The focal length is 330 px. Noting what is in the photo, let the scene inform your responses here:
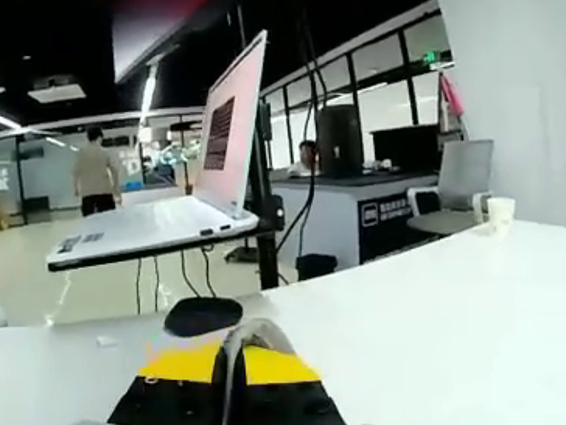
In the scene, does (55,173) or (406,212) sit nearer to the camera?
(406,212)

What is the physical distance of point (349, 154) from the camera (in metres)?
2.654

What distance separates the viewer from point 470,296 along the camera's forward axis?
41.1cm

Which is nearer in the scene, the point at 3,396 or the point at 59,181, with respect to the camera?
the point at 3,396

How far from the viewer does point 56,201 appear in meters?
4.633

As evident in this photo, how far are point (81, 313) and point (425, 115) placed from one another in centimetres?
389.3

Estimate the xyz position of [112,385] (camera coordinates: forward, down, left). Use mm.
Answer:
(263, 177, 160)

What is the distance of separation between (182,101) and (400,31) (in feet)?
11.098

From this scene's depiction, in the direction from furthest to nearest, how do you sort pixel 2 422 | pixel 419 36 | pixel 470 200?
1. pixel 419 36
2. pixel 470 200
3. pixel 2 422

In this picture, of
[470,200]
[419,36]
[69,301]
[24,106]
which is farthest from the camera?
[24,106]

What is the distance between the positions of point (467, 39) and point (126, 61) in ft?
8.320

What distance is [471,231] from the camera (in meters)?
0.759

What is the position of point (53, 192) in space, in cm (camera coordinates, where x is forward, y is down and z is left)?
(460.6, -31.6, 386.6)

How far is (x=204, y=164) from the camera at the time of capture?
61.8 cm

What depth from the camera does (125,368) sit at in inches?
11.62

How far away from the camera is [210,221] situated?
16.35 inches

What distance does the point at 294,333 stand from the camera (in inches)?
14.89

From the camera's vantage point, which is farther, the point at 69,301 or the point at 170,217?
the point at 69,301

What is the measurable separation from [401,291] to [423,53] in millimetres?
3624

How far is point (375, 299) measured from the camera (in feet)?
1.485

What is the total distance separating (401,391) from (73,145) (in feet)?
19.218

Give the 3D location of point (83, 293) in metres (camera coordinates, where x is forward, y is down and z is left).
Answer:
(2.482, 0.757, 1.746)

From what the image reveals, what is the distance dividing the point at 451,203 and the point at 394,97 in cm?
209.8
